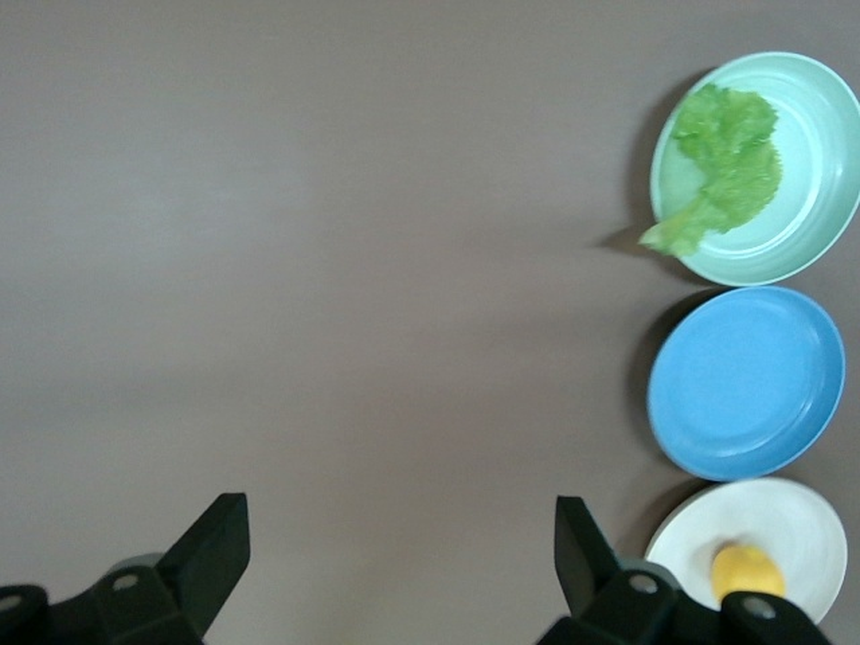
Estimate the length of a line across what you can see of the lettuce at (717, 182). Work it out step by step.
Real size: about 12.6 cm
Endpoints: (702, 238), (744, 92)
Apparent size = sqrt((744 - 702)^2 + (238 - 92)^2) = 152 px
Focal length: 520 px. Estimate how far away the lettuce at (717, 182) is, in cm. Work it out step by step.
Depth = focal length * real size / apparent size = 520 * 12.6 / 152 = 43.1 cm
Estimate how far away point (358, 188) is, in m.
0.46
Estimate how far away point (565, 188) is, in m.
0.47
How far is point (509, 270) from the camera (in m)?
0.48
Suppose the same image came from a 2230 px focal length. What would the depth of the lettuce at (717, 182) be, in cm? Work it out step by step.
Depth = focal length * real size / apparent size = 2230 * 12.6 / 152 = 184.9 cm
